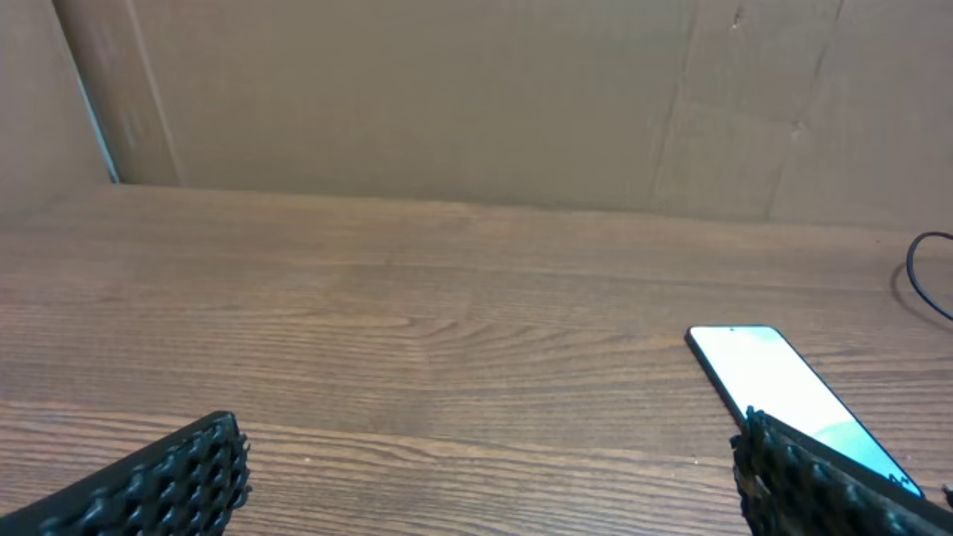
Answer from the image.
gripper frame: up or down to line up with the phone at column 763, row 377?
Down.
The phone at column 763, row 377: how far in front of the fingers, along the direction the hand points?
20.2cm.
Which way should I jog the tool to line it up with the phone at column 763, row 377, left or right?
Right.
